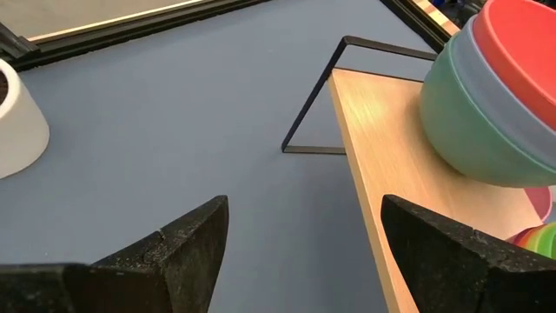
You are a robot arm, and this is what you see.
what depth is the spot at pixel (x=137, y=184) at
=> 30.6cm, roughly.
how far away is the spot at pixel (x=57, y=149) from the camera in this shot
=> 29.6cm from the camera.
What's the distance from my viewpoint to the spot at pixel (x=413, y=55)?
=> It's 26.3cm away.
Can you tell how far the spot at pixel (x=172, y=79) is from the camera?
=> Approximately 38.2cm.
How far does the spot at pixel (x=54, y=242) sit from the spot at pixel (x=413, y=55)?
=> About 37.9cm apart.
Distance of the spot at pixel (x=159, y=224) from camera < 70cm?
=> yep
